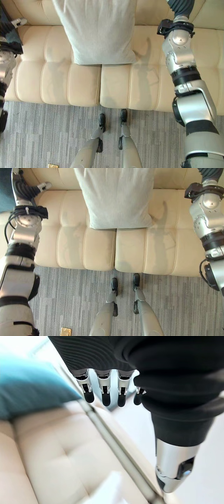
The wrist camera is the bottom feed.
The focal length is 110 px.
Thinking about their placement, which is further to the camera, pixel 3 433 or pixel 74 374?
pixel 3 433

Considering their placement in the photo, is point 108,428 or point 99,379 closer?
point 99,379

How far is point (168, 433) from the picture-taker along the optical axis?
5.9 centimetres

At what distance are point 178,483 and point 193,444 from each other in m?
0.039

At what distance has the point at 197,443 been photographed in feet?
0.187

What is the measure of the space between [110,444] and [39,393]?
400 millimetres

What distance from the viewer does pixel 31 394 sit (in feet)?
1.485

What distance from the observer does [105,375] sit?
13.7cm

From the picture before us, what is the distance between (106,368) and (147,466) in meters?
0.523

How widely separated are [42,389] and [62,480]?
394 mm

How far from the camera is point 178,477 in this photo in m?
0.072

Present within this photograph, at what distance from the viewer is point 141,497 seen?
17.71 inches

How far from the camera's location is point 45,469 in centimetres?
45.2

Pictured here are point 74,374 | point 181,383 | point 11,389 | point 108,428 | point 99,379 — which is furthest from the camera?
point 108,428

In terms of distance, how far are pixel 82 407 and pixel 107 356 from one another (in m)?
0.651

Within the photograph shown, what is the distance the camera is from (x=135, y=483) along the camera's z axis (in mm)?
487

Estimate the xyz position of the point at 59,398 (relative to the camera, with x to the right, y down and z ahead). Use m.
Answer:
(-0.261, -0.133, 0.528)

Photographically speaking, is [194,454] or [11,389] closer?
[194,454]

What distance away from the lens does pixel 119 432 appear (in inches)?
23.70

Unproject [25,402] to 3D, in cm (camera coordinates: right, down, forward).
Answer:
(-36.3, -9.9, 44.9)

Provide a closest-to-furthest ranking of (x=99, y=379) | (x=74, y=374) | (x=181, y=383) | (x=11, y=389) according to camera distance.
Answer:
(x=181, y=383) < (x=74, y=374) < (x=99, y=379) < (x=11, y=389)

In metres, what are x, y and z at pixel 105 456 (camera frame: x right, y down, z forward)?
(-0.042, 0.144, 0.511)

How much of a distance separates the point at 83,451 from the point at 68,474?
10.8 centimetres
